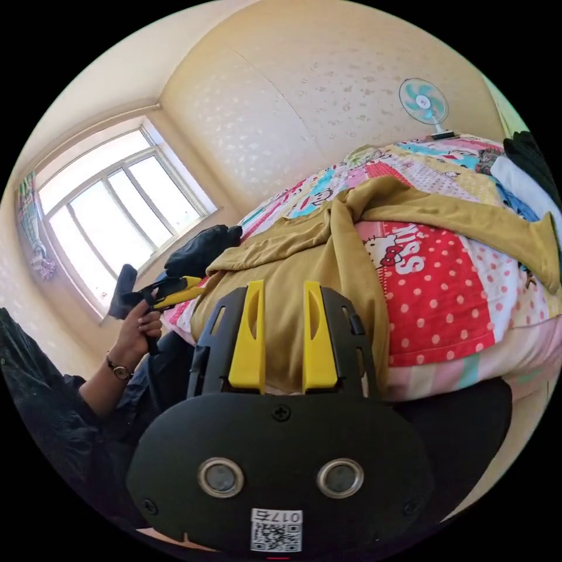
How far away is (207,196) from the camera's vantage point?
1763 mm

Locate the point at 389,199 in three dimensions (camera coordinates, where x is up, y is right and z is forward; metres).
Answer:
(0.179, 0.223, 0.268)

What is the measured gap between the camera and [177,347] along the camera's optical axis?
442 mm

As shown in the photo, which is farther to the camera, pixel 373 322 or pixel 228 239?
pixel 228 239

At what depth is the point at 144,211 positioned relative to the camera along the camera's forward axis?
4.510 ft

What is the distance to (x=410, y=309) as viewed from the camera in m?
0.124

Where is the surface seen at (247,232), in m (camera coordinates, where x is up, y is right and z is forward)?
(0.302, -0.186, 0.879)

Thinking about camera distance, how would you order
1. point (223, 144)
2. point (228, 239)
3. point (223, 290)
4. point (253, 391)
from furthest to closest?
point (223, 144), point (228, 239), point (223, 290), point (253, 391)

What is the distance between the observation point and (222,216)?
188.6cm

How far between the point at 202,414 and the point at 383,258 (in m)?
0.223

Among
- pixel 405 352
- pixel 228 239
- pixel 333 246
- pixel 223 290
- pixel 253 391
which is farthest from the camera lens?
pixel 228 239

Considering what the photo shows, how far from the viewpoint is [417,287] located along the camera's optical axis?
0.129m

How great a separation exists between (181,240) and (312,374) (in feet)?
6.231

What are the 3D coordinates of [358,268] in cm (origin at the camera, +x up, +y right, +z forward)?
(2.1, 8.8, 17.4)

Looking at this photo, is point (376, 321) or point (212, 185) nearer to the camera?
point (376, 321)

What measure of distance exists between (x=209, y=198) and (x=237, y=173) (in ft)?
1.504

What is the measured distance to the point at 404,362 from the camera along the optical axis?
0.109m

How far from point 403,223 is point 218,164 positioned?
7.510 feet

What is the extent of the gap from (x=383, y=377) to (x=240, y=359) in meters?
0.124

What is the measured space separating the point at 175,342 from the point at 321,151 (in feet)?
5.802

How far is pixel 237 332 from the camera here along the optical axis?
0.260ft

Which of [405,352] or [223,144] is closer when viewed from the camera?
[405,352]

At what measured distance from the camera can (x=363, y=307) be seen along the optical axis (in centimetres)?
14.3
